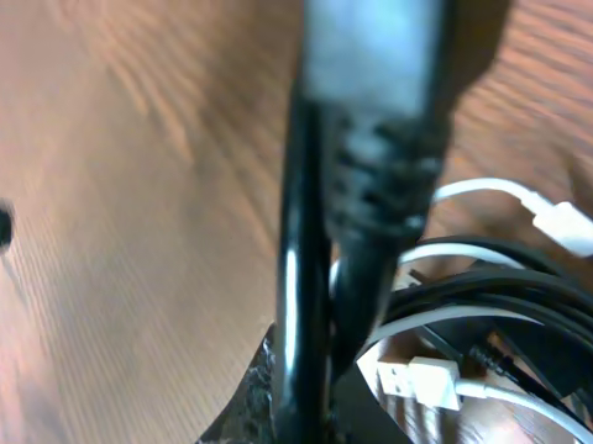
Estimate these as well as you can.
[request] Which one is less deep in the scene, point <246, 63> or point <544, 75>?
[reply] point <544, 75>
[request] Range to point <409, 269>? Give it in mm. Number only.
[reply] 143
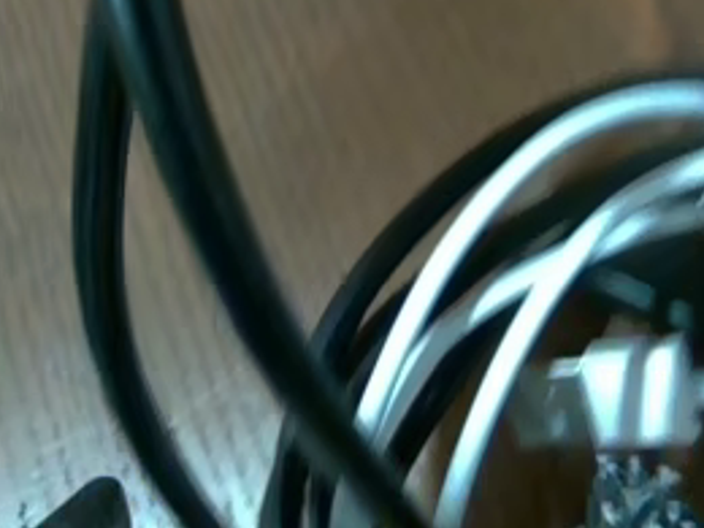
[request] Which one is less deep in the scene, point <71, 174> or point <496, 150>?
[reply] point <496, 150>
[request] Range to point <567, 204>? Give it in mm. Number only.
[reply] 120
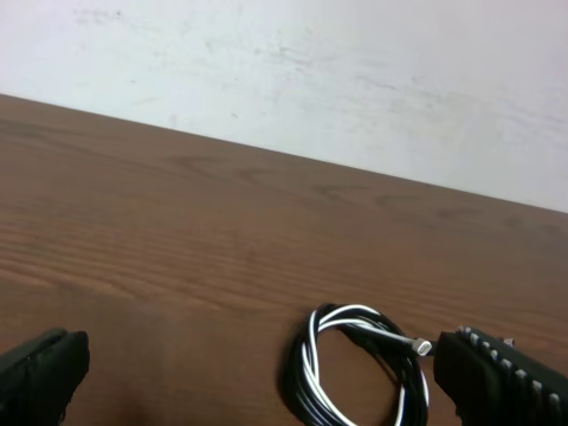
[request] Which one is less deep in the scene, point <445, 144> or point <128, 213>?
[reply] point <128, 213>
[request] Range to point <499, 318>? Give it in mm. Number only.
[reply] 408
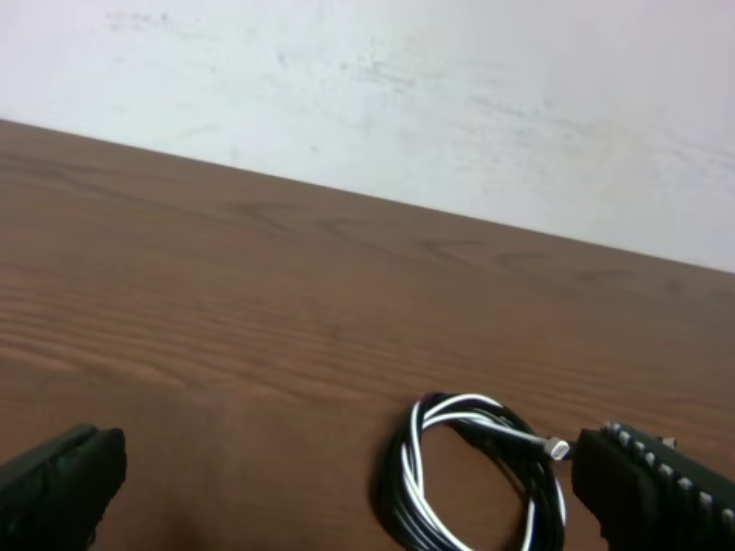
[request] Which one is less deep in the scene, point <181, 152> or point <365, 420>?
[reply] point <365, 420>
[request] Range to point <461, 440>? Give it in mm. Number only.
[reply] 319
